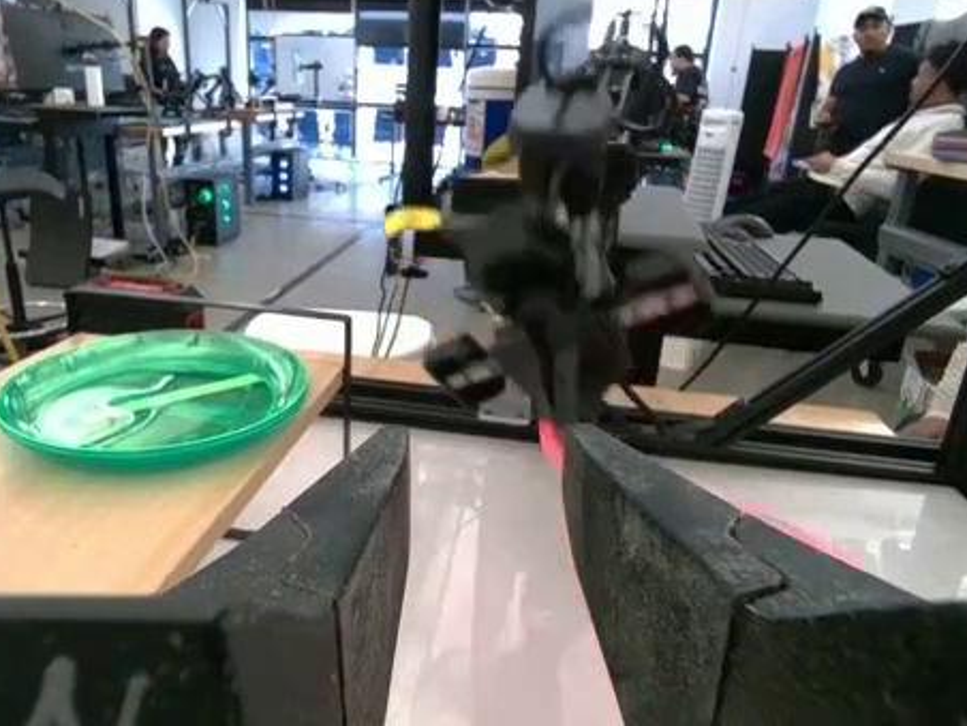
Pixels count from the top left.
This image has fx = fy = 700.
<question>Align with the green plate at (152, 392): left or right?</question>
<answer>Left</answer>
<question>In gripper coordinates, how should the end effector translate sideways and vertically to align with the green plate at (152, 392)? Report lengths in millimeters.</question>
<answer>160 mm left and 98 mm down</answer>
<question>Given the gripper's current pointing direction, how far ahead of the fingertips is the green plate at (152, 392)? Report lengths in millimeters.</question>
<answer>Around 251 mm</answer>
